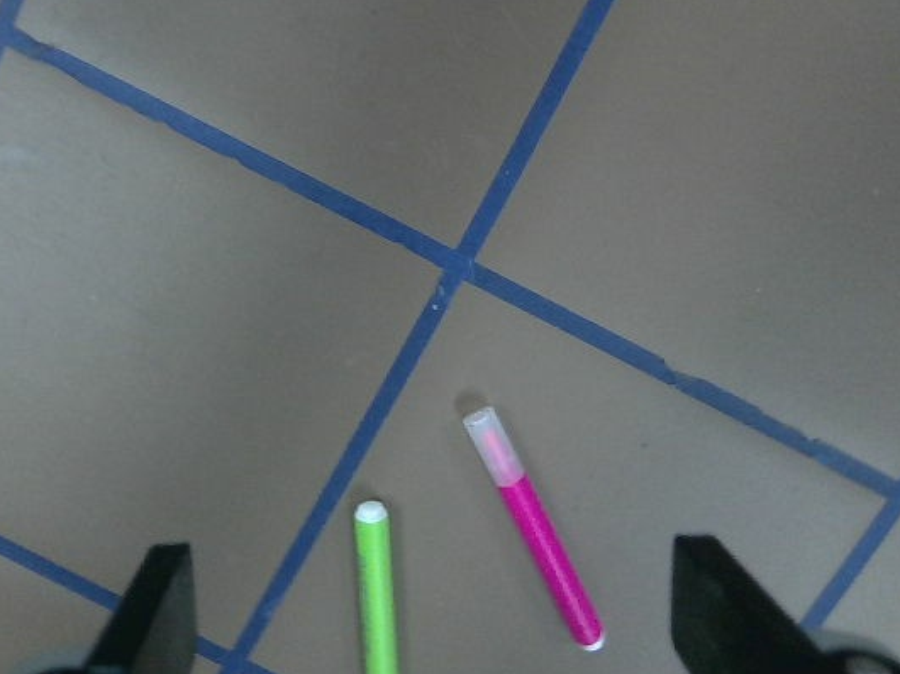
With respect to the fingers, the green pen at pixel 372,515 is located on the left.
The green pen at pixel 372,515 lies at roughly 14.9 inches from the camera.
Centering the tool tip on the pink pen at pixel 485,427 calls for a sideways translation of 1.6 inches right.
Counting only the direction the gripper points, the pink pen at pixel 485,427 is ahead of the jaw tips by 8.1 inches.
